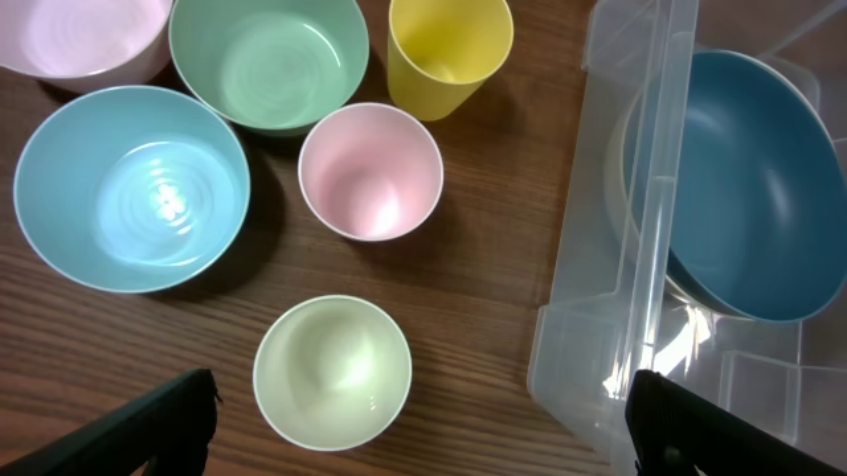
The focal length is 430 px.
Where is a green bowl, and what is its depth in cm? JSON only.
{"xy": [269, 60], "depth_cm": 30.8}
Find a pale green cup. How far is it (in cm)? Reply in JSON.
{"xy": [331, 370], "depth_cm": 28.6}
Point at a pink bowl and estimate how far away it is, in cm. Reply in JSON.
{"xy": [80, 32], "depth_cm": 28.3}
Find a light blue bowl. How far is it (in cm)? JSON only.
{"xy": [130, 185], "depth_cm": 27.6}
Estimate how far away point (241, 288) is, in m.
0.285
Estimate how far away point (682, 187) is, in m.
0.358
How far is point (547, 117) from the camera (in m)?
0.350
